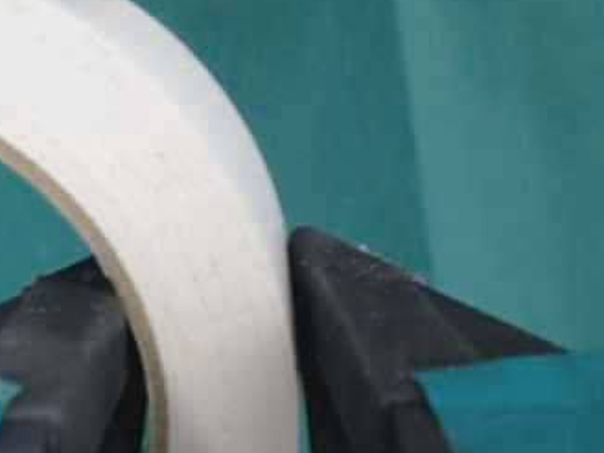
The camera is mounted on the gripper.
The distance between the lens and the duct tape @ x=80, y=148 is 11.8 centimetres.
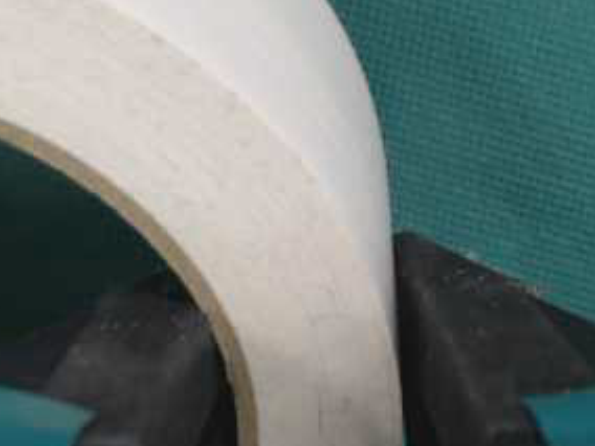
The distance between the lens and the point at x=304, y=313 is 12.0 centimetres.
